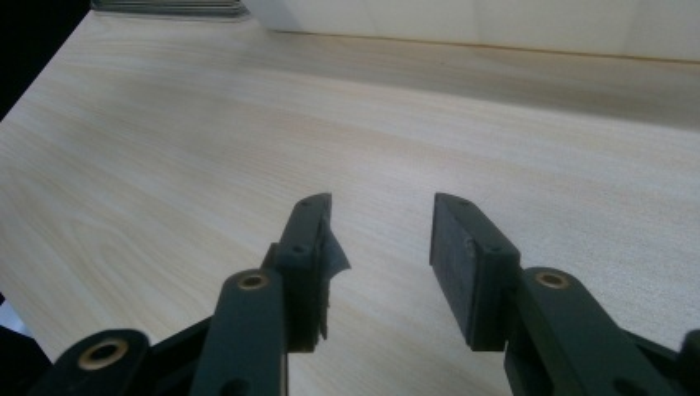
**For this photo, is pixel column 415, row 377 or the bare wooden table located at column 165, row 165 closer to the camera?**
pixel column 415, row 377

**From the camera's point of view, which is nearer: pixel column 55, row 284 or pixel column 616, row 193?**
pixel column 616, row 193

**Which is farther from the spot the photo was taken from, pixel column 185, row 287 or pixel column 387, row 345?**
pixel column 185, row 287

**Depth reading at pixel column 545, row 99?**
6.1 inches

